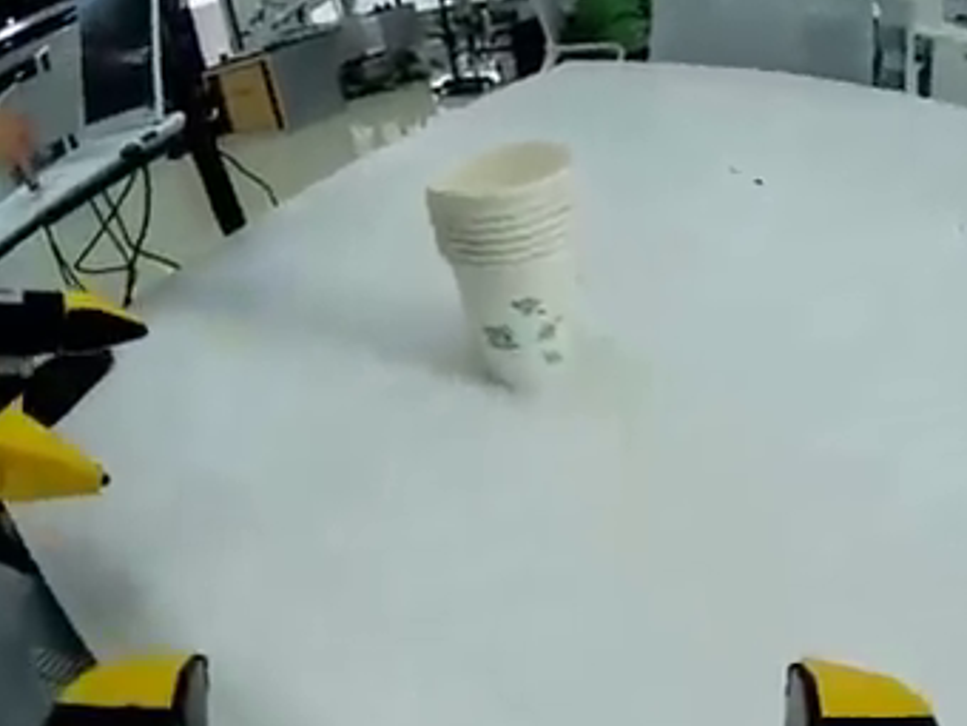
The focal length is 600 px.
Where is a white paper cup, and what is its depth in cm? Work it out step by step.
Pixel: (519, 303)
Edges: (469, 329), (576, 315)
Span in the image = sqrt((576 - 469)^2 + (329 - 315)^2) = 108 px
Real span: about 5.6 cm
Depth = focal length * real span / span in the image = 600 * 5.6 / 108 = 31.1 cm
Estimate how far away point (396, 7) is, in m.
4.572
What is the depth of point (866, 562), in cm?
20.6
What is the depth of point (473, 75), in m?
4.305
